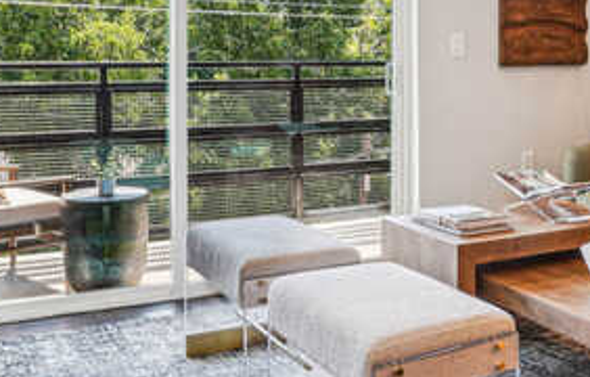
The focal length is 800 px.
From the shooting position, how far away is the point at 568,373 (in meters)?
2.69

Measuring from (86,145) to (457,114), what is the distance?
187 cm

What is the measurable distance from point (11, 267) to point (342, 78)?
172cm

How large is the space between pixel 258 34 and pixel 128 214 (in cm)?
101

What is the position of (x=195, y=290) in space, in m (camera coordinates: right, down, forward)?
(-0.44, 0.45, 3.75)

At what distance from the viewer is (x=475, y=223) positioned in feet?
8.90

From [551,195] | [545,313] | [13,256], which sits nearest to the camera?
[545,313]

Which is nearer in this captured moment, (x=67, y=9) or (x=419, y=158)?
(x=67, y=9)

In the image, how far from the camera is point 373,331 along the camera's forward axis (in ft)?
6.13

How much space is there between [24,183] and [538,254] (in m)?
2.13

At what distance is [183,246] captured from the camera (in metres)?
3.73

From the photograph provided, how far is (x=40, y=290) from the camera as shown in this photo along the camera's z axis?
3.58 meters

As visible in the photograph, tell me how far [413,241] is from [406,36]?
5.22 feet

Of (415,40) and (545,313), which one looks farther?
(415,40)

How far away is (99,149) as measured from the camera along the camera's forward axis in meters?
3.58

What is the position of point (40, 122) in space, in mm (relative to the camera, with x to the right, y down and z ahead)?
(-1060, -284, 3474)

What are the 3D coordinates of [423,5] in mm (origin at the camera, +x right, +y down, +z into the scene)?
(664, -943, 4031)

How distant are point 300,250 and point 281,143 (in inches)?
52.8

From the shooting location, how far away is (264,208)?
3.91 metres

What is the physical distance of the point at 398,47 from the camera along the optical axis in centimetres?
406

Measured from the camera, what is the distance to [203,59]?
368cm

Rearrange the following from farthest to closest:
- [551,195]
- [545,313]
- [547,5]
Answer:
1. [547,5]
2. [551,195]
3. [545,313]

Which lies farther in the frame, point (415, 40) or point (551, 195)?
point (415, 40)
